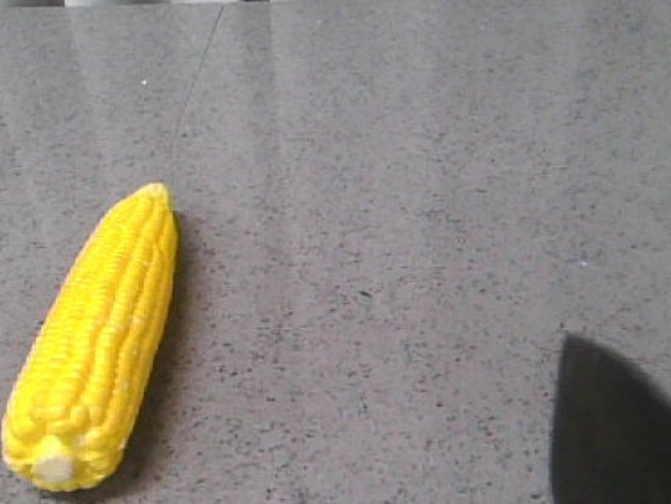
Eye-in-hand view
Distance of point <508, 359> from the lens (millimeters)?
393

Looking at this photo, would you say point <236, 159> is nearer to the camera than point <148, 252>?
nope

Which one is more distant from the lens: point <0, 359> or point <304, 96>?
point <304, 96>

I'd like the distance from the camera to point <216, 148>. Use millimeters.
538

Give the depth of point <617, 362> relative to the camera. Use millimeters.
118

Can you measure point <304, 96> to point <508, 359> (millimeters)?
260

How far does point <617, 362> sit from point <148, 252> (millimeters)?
299

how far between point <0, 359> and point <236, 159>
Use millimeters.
191

